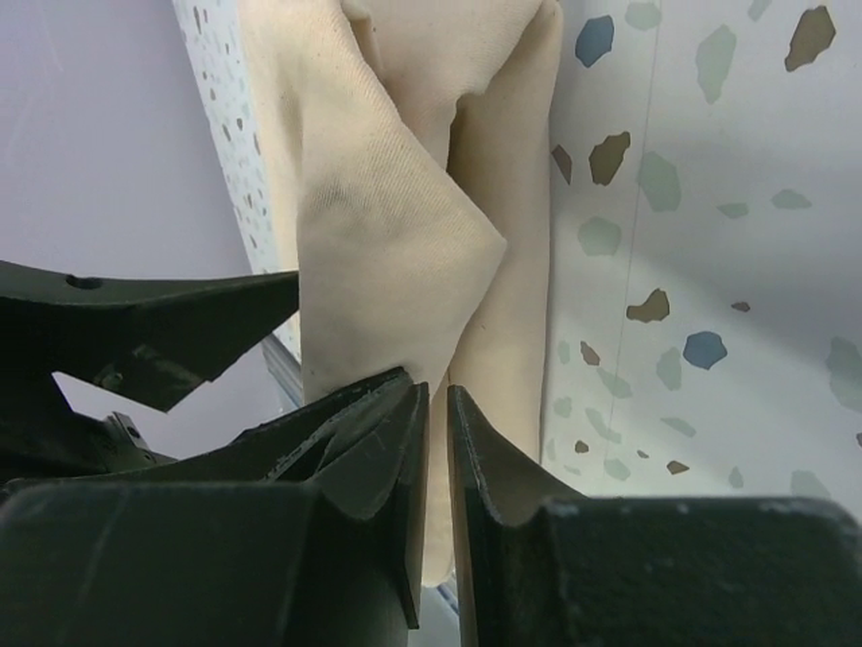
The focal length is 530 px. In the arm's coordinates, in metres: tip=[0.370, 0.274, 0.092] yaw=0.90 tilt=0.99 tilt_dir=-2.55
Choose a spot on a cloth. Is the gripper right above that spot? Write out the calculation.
Cloth: at (392, 202)
Where the gripper would land: (626, 307)
Offset right in the image ≈ -0.016 m
Offset up in the image ≈ 0.051 m
Image right, in the arm's axes = (cos(yaw), sin(yaw)) = (cos(0.90), sin(0.90)) = (0.622, 0.783)
Image up, in the arm's axes = (-sin(yaw), cos(yaw)) = (-0.783, 0.622)
Move = offset right · image right + offset up · image up = -0.016 · (0.622, 0.783) + 0.051 · (-0.783, 0.622) = (-0.050, 0.019) m
Target = tip + move = (0.370, 0.274) + (-0.050, 0.019) = (0.320, 0.293) m
Distance to move = √((-0.050)² + 0.019²) = 0.053 m
Lined up (within 0.02 m)? 0.053 ≥ 0.02, so no
